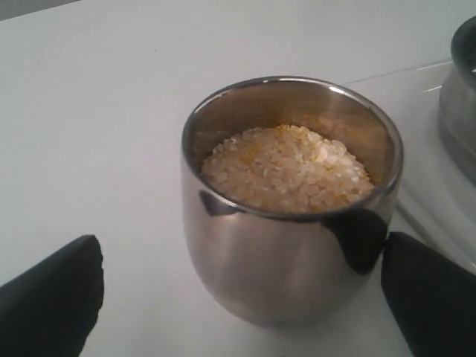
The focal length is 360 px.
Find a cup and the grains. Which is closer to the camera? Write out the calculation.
Cup: at (245, 246), depth ≈ 10.5 cm
Grains: at (286, 167), depth ≈ 13.3 cm
Depths: 10.5 < 13.3
Closer: cup
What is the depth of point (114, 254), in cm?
17.1
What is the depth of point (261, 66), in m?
0.298
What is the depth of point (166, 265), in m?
0.166
